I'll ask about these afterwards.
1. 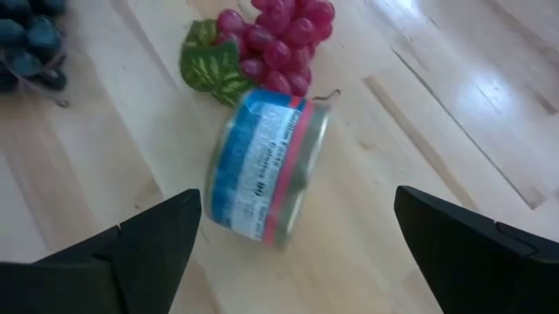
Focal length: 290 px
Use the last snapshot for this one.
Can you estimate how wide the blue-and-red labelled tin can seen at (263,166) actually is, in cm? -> About 4.4 centimeters, judging by the image.
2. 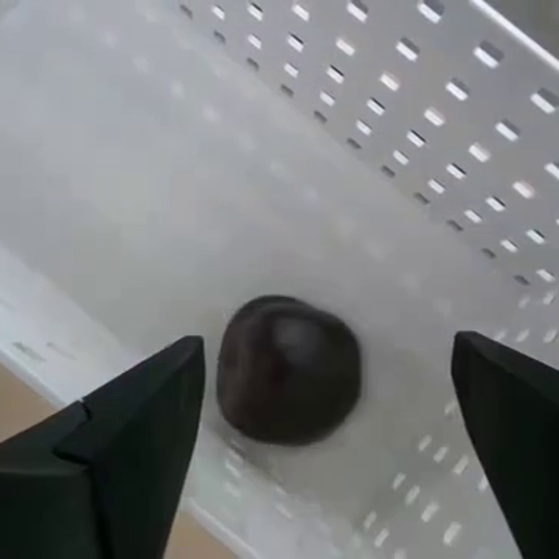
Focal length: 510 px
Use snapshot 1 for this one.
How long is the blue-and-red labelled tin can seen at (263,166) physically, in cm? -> 7.0 centimeters or so.
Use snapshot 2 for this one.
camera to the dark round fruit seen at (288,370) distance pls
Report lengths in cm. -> It's about 20.1 centimeters away.
